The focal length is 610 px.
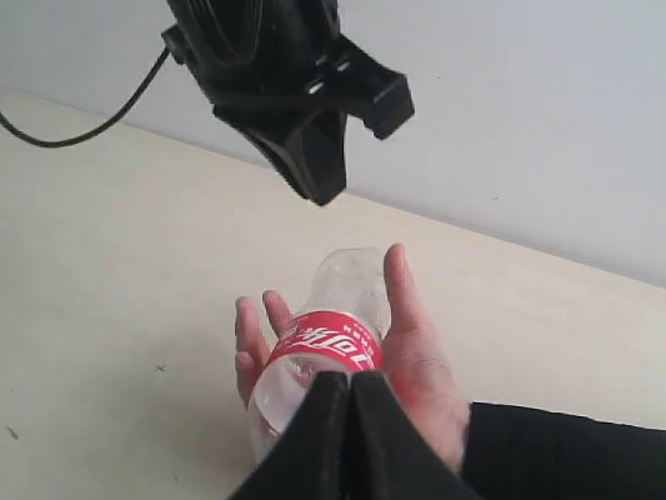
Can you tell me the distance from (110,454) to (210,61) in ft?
0.903

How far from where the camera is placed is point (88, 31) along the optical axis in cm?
84.3

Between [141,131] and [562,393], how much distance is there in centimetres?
65.8

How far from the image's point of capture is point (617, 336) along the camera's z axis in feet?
1.878

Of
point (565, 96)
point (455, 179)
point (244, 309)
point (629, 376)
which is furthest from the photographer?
point (455, 179)

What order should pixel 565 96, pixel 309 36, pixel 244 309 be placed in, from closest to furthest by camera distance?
pixel 309 36
pixel 244 309
pixel 565 96

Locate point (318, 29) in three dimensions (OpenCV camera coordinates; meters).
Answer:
(-0.006, -0.095, 0.265)

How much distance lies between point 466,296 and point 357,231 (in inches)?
6.02

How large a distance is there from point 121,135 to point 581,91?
0.595m

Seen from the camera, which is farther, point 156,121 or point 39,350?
point 156,121

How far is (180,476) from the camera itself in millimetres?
402

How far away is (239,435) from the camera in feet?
1.422

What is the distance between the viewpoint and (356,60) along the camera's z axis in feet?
0.876

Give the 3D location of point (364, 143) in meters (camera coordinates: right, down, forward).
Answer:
(0.038, -0.128, 0.737)

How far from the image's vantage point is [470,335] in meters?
0.554

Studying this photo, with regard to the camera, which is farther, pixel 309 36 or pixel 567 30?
pixel 567 30

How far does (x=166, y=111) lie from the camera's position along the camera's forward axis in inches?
33.54

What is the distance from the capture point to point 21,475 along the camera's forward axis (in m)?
0.393

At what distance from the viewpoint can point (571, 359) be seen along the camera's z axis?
1.764 ft

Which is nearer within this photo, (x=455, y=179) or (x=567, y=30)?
(x=567, y=30)

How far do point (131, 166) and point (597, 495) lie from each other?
0.665 meters

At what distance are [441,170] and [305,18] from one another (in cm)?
47.1

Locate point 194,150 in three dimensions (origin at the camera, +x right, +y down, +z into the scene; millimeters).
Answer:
(-189, -135, 843)
